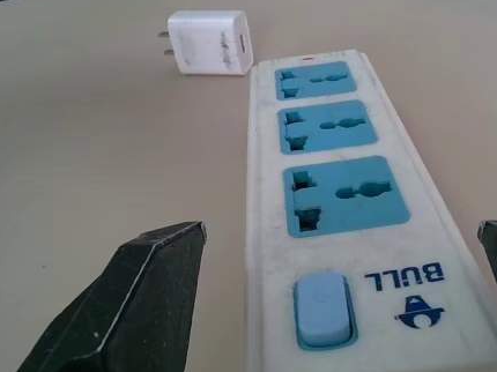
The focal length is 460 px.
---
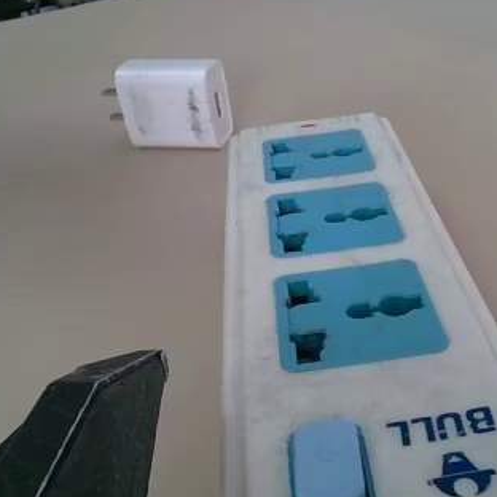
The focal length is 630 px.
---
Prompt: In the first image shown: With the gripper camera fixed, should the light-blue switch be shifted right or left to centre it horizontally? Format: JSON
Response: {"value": "left"}

